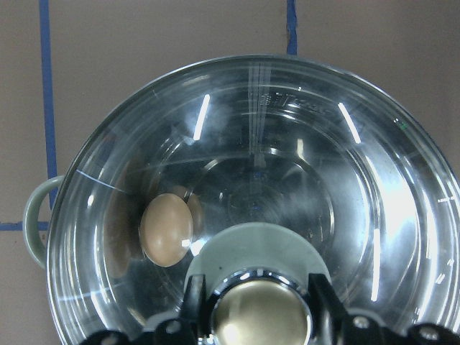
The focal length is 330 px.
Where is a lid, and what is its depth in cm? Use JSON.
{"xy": [372, 180], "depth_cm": 25.7}
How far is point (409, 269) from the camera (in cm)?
21.4
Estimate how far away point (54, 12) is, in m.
0.328
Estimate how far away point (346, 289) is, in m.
0.269
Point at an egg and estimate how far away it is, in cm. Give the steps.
Location: (167, 222)
Opposite edges: (166, 193), (166, 267)
Apparent size = 267 − 193 = 74 px
Physical size ≈ 5.8 cm
Distance from the camera = focal length × physical size / apparent size = 330 × 5.8 / 74 = 25.9 cm
